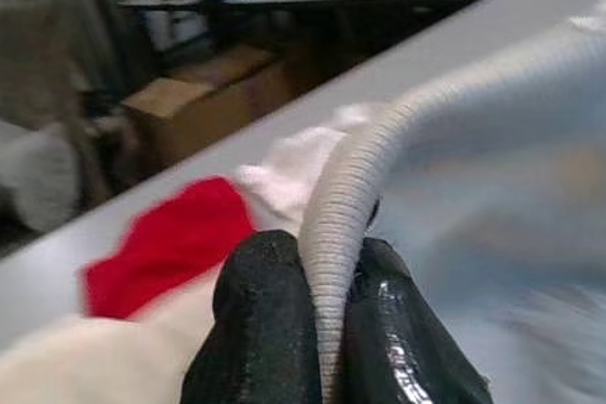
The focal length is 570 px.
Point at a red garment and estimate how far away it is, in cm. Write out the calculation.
Pixel: (180, 238)
Opposite edges: (87, 298), (241, 200)
Size in pixels = √((241 − 87)² + (298 − 200)²) = 183 px
Actual size ≈ 15.7 cm
Distance from the camera = focal length × actual size / size in pixels = 570 × 15.7 / 183 = 48.9 cm
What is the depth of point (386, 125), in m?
0.085
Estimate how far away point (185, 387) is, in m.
0.066
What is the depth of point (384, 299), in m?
0.069
